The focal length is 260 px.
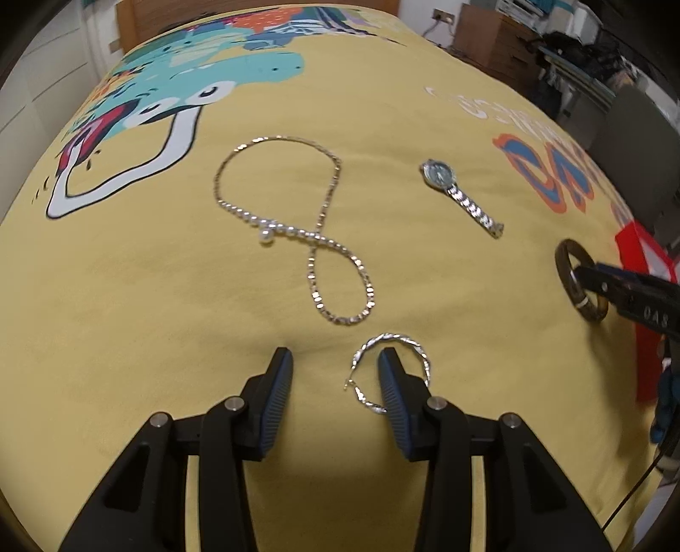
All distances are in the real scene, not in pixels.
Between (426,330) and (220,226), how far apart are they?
12.6 centimetres

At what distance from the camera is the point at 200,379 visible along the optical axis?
0.104 meters

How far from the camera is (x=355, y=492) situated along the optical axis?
0.087 metres

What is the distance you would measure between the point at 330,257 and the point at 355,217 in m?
0.030

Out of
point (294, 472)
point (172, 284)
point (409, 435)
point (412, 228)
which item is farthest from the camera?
point (412, 228)

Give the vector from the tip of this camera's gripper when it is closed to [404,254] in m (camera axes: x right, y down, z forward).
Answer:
(0.037, -0.052, 0.007)

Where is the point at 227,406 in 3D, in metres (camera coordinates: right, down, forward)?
(-0.035, 0.039, 0.073)

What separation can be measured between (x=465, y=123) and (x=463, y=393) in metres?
0.264

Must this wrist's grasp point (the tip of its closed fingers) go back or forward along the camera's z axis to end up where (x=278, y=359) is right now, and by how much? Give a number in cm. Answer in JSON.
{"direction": "back", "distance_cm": 2.8}

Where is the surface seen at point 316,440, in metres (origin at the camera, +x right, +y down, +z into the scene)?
(-0.009, 0.065, 0.097)

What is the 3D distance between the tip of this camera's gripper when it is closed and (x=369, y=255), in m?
0.054

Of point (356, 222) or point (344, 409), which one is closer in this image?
point (344, 409)

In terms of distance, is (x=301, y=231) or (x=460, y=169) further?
(x=460, y=169)

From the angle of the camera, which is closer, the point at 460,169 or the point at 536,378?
the point at 536,378

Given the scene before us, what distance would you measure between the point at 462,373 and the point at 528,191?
0.180 meters

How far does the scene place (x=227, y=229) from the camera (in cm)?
13.9

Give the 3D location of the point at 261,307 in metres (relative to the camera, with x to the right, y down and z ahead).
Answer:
(-0.036, 0.010, 0.120)

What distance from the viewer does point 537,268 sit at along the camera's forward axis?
5.53 inches

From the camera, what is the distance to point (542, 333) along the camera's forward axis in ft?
0.396

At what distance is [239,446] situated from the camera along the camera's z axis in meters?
0.062

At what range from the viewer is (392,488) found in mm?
88

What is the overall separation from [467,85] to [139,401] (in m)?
0.588

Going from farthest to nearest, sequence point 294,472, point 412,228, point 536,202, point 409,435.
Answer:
point 536,202 > point 412,228 > point 294,472 > point 409,435

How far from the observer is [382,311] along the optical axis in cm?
12.3

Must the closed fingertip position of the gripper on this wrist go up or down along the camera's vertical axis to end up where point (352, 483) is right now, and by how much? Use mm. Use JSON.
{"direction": "down", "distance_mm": 50}

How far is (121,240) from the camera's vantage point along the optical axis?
0.133m

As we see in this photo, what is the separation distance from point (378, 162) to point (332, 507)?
20.4cm
